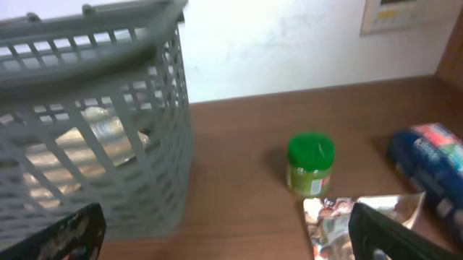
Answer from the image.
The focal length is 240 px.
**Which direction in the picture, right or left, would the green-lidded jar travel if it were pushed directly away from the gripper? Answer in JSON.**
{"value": "right"}

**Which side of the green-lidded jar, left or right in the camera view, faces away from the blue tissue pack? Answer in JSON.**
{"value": "left"}

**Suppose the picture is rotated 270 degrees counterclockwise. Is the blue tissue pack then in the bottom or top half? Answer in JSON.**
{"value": "bottom"}

